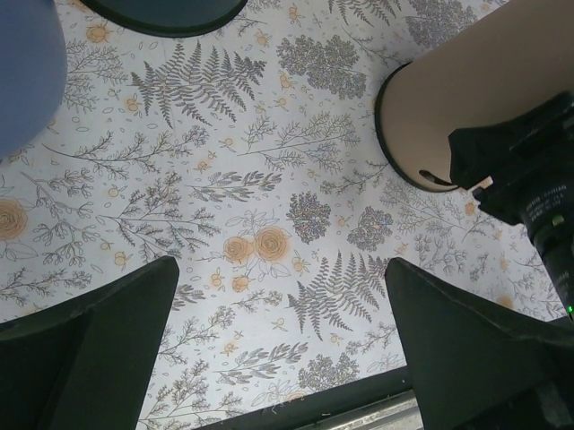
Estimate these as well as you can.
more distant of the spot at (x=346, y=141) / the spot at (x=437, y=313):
the spot at (x=346, y=141)
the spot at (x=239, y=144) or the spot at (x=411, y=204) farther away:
the spot at (x=411, y=204)
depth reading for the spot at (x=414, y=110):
42 centimeters
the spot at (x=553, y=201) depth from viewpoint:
24 centimeters
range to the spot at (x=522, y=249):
56 centimeters
